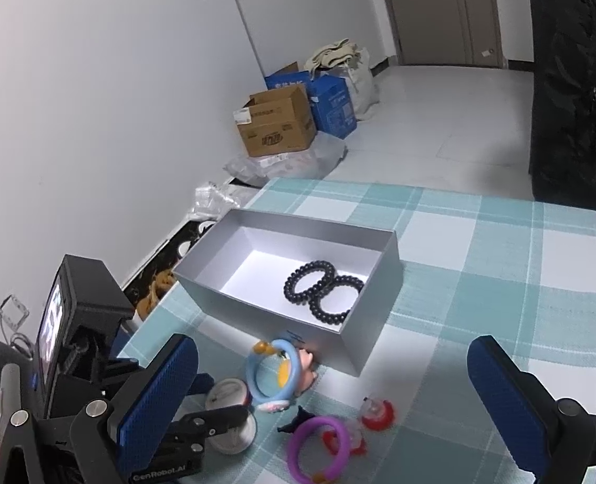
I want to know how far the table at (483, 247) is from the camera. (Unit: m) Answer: Around 0.268 m
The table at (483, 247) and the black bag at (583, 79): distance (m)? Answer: Around 0.259 m
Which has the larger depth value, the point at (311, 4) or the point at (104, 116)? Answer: The point at (311, 4)
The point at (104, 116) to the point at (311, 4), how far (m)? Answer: Around 1.273 m
